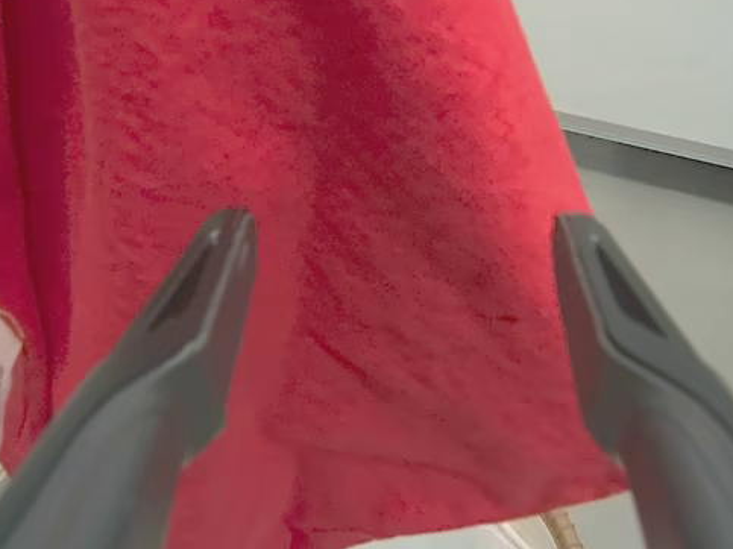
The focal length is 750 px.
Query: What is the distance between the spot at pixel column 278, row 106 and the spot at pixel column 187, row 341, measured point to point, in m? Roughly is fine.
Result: 0.06
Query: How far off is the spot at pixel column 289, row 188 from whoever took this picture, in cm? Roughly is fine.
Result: 14
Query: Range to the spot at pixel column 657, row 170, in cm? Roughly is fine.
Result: 78
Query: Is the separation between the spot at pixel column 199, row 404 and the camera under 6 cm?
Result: nope
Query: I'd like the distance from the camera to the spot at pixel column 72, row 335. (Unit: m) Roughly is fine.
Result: 0.15
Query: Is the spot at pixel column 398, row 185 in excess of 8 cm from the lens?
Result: yep
